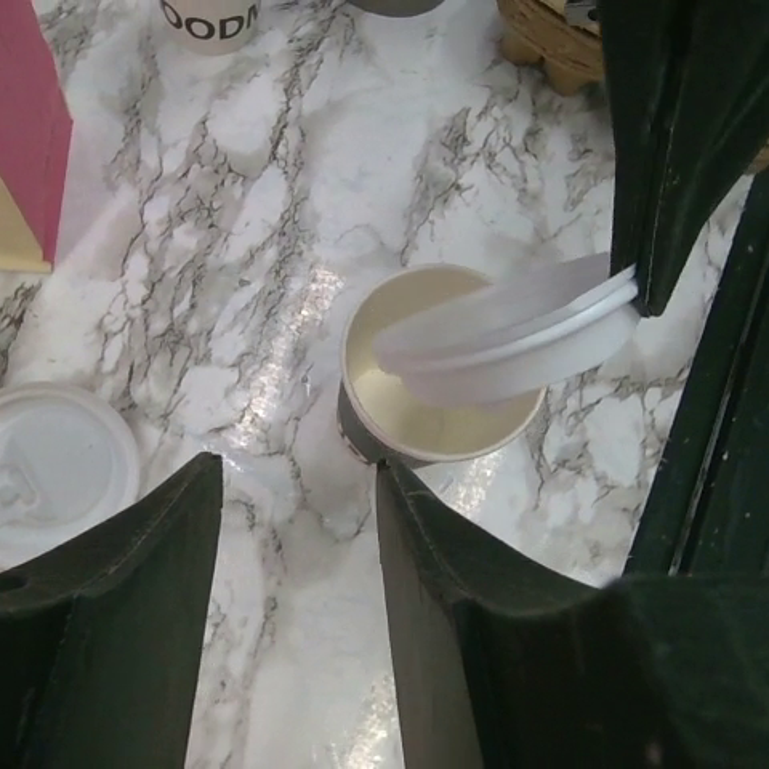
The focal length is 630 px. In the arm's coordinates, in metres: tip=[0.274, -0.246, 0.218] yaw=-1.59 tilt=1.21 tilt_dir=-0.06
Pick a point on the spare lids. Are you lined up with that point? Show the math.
Spare lids: at (34, 471)
Going straight down, the gripper lands at: (275, 549)
Gap right in the picture ≈ -0.123 m
Gap up in the picture ≈ 0.035 m
Picture right, in the arm's axes = (cos(yaw), sin(yaw)) = (cos(-1.59), sin(-1.59)) = (-0.019, -1.000)
Picture up, in the arm's axes = (-sin(yaw), cos(yaw)) = (1.000, -0.019)
Move = gap right × picture right + gap up × picture up = -0.123 × (-0.019, -1.000) + 0.035 × (1.000, -0.019) = (0.037, 0.122) m
Goal = tip + move = (0.274, -0.246) + (0.037, 0.122) = (0.311, -0.124) m
Length of the move = √(0.037² + 0.122²) = 0.127 m
Lined up (within 0.02 m)? 0.127 ≥ 0.02, so no
